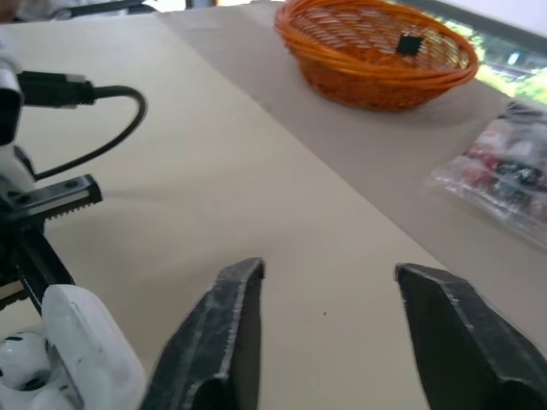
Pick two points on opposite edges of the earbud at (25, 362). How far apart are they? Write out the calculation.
Physical span: about 1.7 cm
Endpoints: (25, 331), (25, 390)
Apparent span = 390 - 331 = 59 px
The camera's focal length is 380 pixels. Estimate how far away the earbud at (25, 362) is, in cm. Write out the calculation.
Distance from the camera = focal length * physical span / apparent span = 380 * 1.7 / 59 = 10.9 cm
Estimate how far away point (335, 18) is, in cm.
54.9
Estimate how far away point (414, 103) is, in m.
0.450
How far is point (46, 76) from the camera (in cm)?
15.9
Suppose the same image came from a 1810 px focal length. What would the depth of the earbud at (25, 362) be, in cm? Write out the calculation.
Distance from the camera = focal length * physical span / apparent span = 1810 * 1.7 / 59 = 52.2 cm
